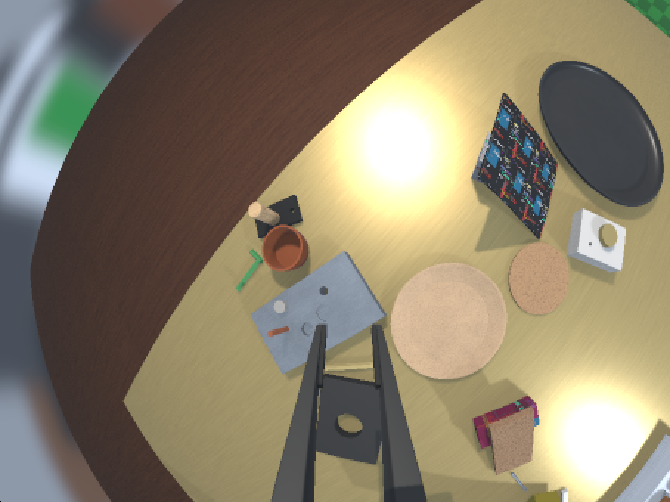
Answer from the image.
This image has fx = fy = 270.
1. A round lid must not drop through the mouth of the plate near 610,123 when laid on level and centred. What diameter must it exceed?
26.7 cm
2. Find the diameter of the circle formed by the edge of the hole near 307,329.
1.7 cm
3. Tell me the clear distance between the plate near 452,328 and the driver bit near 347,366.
2.6 cm
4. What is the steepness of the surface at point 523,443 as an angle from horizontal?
22°
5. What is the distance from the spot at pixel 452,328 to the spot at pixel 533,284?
11.8 cm
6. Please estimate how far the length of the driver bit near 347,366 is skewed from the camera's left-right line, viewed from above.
7°
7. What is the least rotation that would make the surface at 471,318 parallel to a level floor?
0°
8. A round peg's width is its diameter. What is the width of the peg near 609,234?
3.0 cm
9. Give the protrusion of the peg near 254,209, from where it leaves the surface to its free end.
4.9 cm
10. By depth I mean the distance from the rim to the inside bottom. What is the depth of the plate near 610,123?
2.0 cm
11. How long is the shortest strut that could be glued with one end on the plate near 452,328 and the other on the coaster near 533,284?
1.6 cm
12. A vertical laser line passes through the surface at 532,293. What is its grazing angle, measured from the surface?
90°
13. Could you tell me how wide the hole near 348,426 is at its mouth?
3.7 cm
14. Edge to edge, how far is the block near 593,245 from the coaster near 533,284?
0.8 cm
